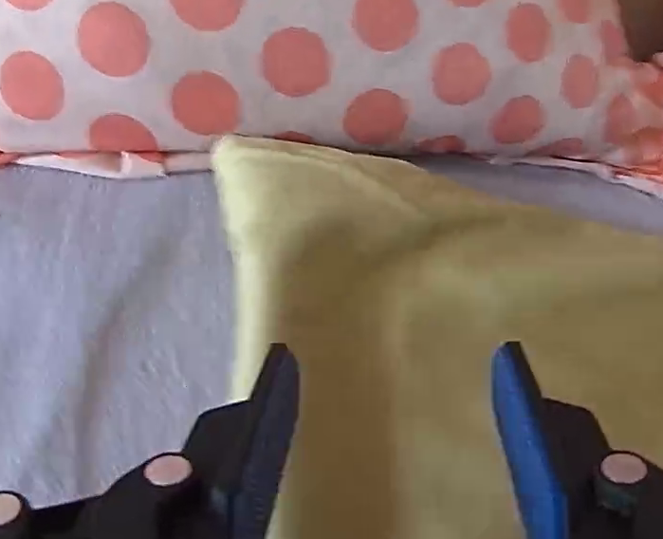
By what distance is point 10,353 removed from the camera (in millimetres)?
173

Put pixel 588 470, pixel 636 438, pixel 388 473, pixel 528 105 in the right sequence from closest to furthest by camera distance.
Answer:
pixel 588 470 < pixel 388 473 < pixel 636 438 < pixel 528 105

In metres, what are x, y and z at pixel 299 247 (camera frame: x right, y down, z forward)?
(-0.010, -0.007, 0.180)

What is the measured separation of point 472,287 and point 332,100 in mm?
97

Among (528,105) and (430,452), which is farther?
(528,105)

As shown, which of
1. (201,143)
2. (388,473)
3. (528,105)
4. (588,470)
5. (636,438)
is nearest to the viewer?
(588,470)

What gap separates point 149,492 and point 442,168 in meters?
0.234

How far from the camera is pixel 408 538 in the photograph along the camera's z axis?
0.149m

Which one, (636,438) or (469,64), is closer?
(636,438)

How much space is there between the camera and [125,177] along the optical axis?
22.9 centimetres

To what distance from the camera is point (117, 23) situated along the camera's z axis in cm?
19.4

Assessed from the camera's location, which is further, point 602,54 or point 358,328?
point 602,54

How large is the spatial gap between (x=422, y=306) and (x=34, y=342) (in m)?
0.132

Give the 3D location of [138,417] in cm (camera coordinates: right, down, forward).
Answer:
(-6.1, 4.7, 17.3)

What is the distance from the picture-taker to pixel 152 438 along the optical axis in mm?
170

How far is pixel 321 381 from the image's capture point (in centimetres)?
16.5

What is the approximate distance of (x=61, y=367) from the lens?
0.575 ft

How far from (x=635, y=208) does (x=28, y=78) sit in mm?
317

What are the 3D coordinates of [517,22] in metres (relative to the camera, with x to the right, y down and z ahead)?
(0.084, -0.113, 0.241)

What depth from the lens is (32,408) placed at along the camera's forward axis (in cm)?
16.4

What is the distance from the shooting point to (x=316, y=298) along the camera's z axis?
0.175m

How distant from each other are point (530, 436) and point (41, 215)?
195 mm

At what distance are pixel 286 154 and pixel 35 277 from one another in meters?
0.104
